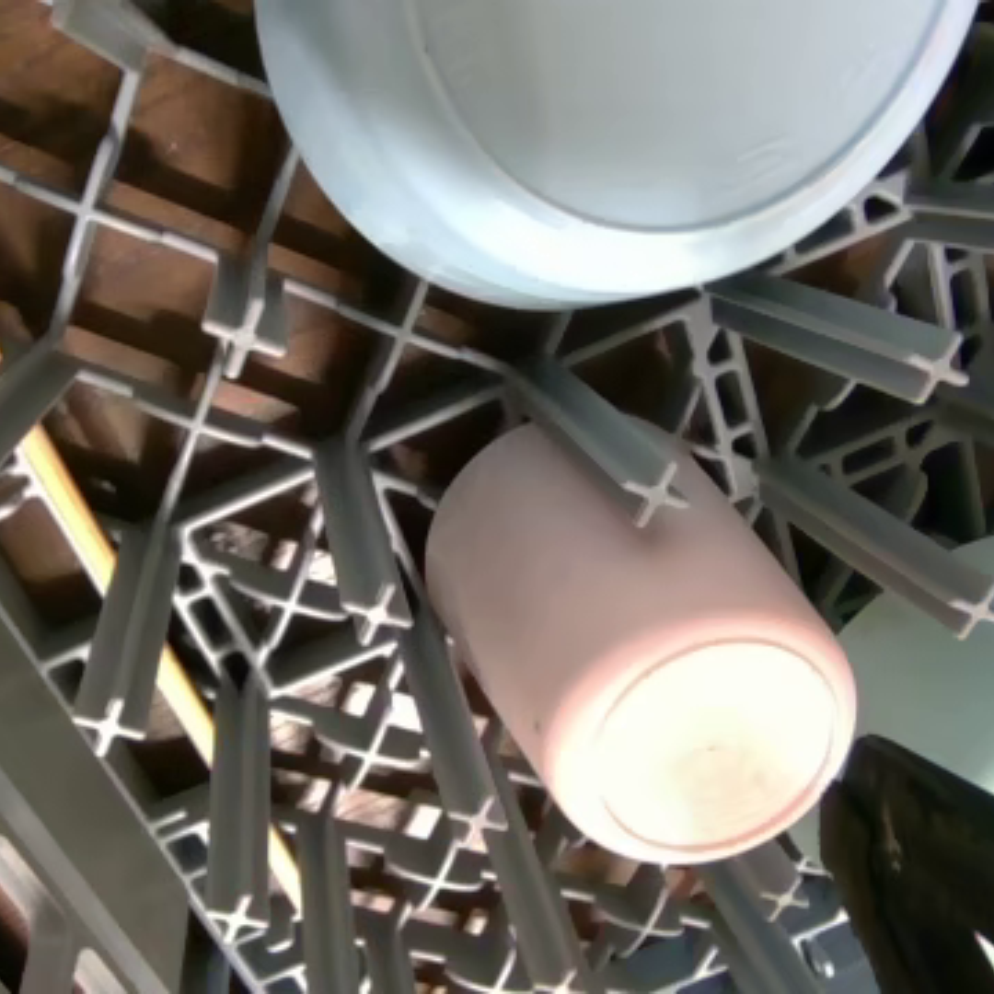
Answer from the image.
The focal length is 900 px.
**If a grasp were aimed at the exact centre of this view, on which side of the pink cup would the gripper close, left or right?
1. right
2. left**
2

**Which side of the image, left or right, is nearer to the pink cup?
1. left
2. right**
2

